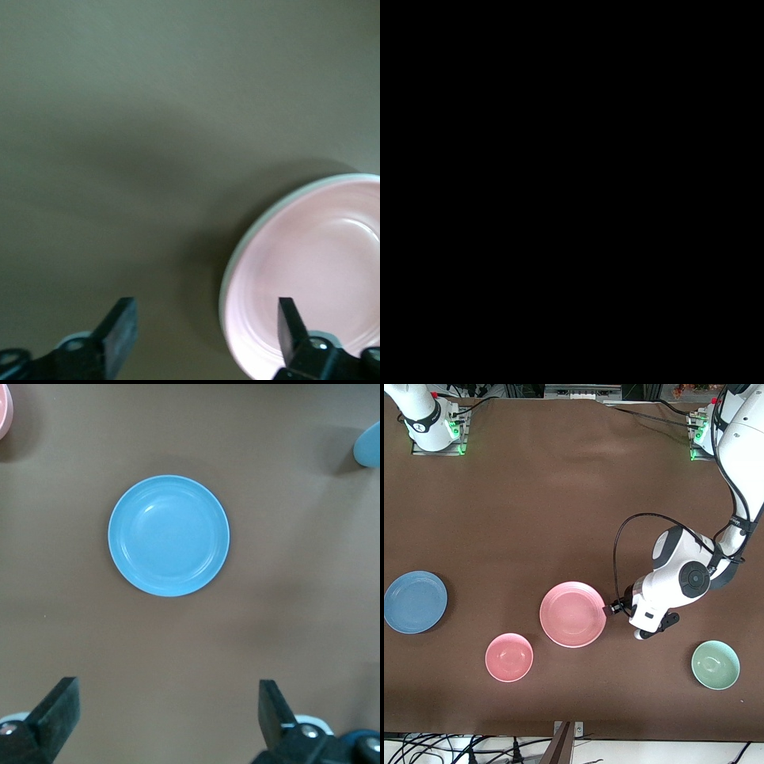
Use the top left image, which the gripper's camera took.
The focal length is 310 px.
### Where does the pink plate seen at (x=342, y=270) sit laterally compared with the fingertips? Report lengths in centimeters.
right by 11.1 cm

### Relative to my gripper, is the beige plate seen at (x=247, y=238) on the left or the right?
right

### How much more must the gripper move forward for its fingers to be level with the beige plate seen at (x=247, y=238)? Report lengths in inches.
2.5 in

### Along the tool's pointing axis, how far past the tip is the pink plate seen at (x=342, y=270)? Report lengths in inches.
3.9 in

